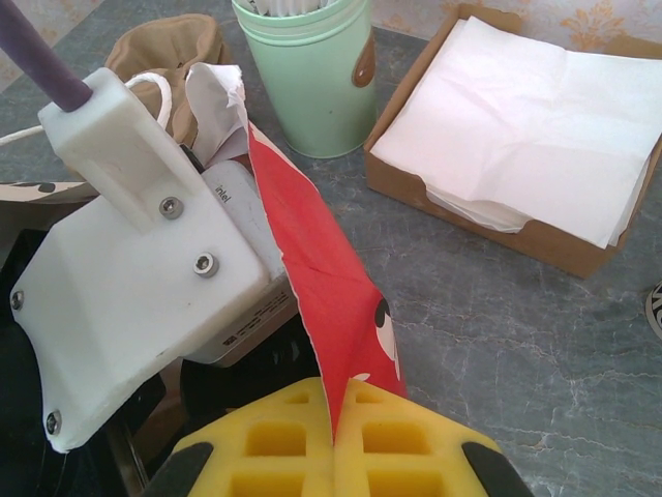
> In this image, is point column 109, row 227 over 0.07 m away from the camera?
yes
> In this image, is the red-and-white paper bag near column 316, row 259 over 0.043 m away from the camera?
yes
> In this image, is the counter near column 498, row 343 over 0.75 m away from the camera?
no
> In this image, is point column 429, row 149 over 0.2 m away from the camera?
yes
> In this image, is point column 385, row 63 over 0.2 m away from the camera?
yes
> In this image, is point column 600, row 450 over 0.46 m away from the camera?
no
